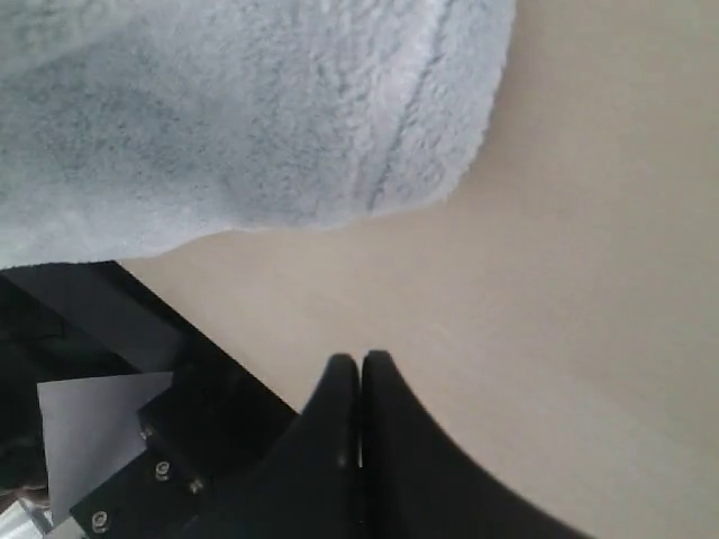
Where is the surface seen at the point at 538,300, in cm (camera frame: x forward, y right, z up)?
(14.6, 4.7, -1.4)

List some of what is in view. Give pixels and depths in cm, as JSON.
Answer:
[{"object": "towel", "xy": [257, 112], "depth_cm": 13.1}]

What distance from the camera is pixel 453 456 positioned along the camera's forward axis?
3.09 inches

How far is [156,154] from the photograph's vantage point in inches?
6.02

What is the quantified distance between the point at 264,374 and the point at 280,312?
4.9cm

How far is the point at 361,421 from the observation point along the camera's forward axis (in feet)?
0.343

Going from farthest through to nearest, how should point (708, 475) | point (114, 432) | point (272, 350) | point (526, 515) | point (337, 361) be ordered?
1. point (114, 432)
2. point (272, 350)
3. point (708, 475)
4. point (337, 361)
5. point (526, 515)

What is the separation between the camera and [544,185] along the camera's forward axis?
0.432 ft

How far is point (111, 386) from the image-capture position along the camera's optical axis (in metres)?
0.315

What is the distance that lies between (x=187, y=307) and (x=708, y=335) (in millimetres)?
246

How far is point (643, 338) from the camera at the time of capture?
131mm

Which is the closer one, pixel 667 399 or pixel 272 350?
pixel 667 399

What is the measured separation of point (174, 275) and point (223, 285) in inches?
1.84

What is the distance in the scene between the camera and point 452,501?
0.067 m

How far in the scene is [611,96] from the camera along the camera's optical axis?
0.115 m

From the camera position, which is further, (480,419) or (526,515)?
(480,419)

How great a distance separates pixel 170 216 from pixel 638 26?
0.134 meters

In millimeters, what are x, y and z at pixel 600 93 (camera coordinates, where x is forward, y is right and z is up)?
(116, 50, 32)
